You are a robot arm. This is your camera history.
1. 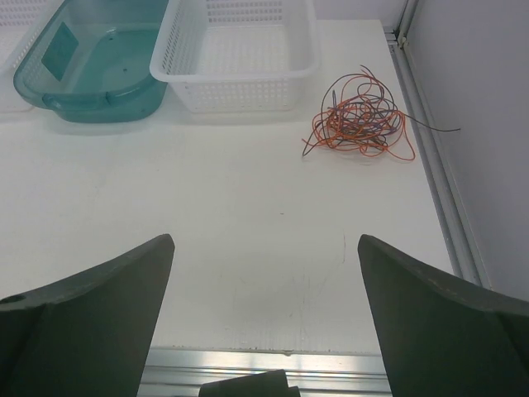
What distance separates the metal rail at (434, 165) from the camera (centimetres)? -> Estimated at 54.9 cm.
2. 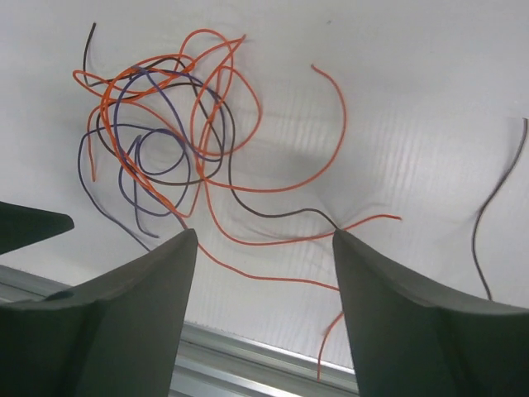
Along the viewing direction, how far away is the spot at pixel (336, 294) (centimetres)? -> Estimated at 26.5 cm.
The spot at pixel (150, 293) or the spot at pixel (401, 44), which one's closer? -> Should be the spot at pixel (150, 293).
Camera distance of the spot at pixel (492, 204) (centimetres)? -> That's 22.9 cm.
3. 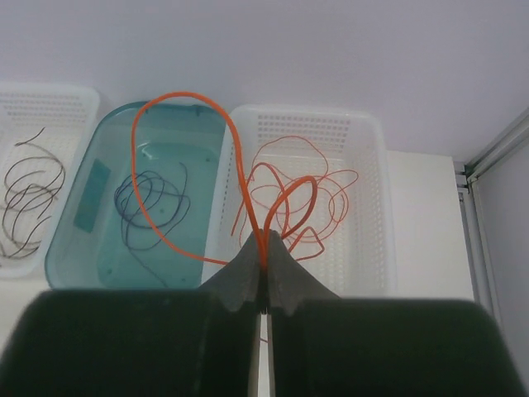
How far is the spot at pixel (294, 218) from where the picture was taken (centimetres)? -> Around 58.0 cm.
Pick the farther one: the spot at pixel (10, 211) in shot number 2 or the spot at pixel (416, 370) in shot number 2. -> It's the spot at pixel (10, 211) in shot number 2.
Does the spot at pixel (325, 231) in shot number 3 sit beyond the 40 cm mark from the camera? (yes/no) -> Yes
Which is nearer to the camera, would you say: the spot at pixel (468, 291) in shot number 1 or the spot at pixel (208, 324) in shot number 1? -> Should be the spot at pixel (468, 291) in shot number 1.
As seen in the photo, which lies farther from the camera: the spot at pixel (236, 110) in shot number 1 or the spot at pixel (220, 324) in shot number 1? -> The spot at pixel (236, 110) in shot number 1, by depth.
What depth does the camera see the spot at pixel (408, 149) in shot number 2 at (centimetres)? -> The camera is 23.4 cm from the spot at pixel (408, 149) in shot number 2.
